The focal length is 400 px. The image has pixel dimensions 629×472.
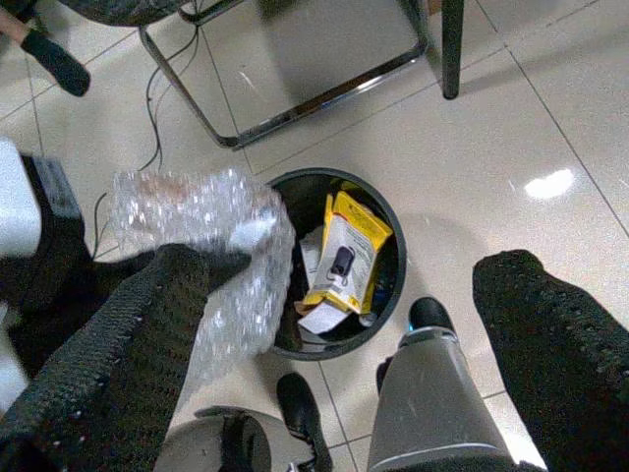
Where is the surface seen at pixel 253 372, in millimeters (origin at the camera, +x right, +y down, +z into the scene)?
(-119, 276, 779)

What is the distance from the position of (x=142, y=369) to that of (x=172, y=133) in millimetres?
958

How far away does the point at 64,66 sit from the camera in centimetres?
102.6

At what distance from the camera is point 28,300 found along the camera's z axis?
0.423 feet

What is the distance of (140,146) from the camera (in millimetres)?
961

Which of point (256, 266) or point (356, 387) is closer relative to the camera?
point (256, 266)

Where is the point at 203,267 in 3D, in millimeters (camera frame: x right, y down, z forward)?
(-29, 9, 104)

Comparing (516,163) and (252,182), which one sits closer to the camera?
(252,182)

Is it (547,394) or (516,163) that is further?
(516,163)

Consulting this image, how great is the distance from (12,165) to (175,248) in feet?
0.21

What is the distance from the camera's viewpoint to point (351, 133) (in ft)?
2.63

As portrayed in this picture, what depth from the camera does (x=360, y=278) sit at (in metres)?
0.62

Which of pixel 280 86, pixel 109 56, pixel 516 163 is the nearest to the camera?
pixel 516 163

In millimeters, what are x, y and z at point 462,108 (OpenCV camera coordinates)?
(280, -232, 745)

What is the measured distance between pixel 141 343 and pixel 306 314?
621mm

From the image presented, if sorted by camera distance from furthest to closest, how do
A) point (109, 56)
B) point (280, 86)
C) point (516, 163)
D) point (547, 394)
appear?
point (109, 56), point (280, 86), point (516, 163), point (547, 394)

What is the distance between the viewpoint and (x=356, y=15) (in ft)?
2.78

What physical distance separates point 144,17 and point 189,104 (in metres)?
0.21

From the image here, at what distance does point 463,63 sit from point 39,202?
80.4 centimetres

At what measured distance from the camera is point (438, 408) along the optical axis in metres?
0.23

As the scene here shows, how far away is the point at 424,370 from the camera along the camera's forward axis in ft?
0.93

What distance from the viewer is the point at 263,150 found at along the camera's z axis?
0.86 metres
